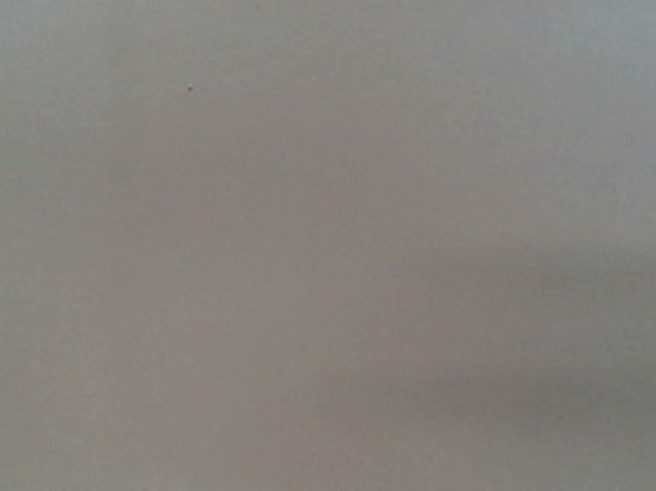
camera to pixel 342,221 distance pls
Use mm. No need to be exact. Number only. Answer: 572
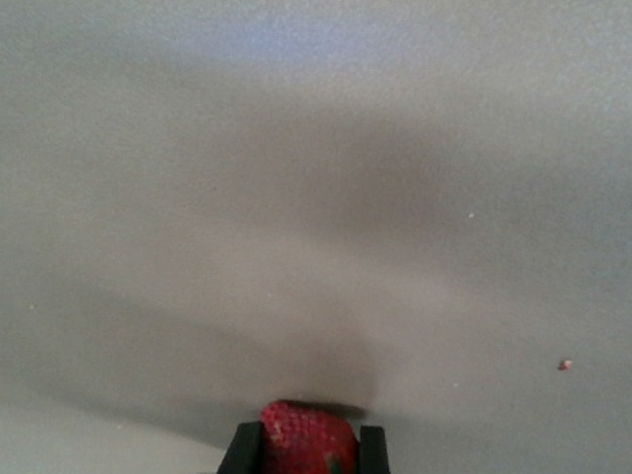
camera to pixel 504,263 distance pls
Use mm. No need to be exact. Number only. Answer: 134
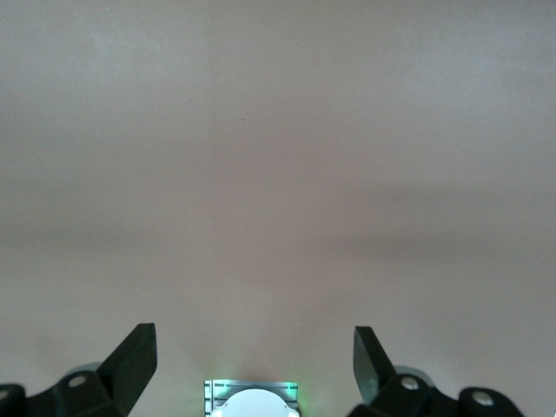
camera to pixel 290,139 distance pls
Use mm. No need to be exact. Number only. Answer: 550
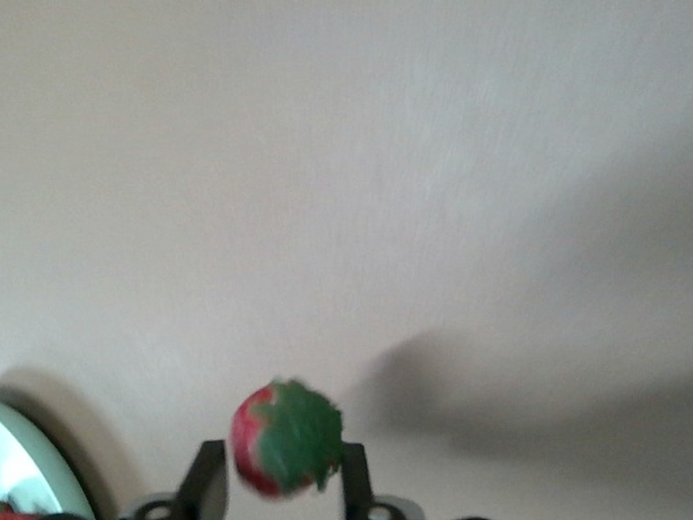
camera to pixel 146,439 distance pls
Use mm. No need to be exact. Number only. Answer: 253
